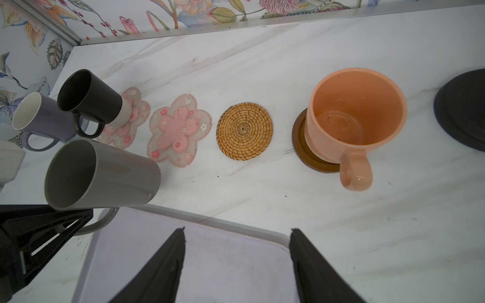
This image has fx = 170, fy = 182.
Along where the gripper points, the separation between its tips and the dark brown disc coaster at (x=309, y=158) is 0.166 meters.
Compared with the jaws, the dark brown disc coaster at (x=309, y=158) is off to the right.
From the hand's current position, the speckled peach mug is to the right.
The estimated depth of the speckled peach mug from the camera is 0.236 meters.
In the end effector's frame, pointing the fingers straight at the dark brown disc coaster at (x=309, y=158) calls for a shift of 0.111 meters to the right and 0.047 meters down.
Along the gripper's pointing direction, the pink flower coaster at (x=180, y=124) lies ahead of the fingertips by 0.278 meters.
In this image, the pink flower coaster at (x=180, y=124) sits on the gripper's left.
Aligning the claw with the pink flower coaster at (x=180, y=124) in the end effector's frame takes 0.122 meters to the left and 0.036 meters down.
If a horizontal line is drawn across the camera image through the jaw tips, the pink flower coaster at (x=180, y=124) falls above it.
